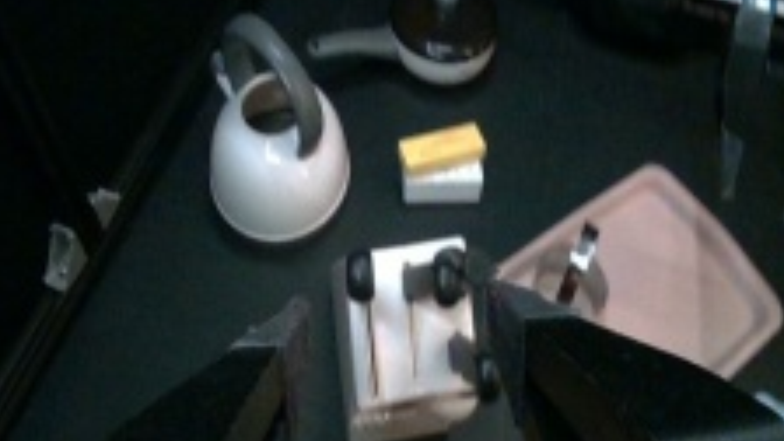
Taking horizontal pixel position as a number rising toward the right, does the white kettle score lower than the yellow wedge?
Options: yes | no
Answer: yes
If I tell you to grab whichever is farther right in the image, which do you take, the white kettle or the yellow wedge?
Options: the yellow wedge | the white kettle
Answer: the yellow wedge
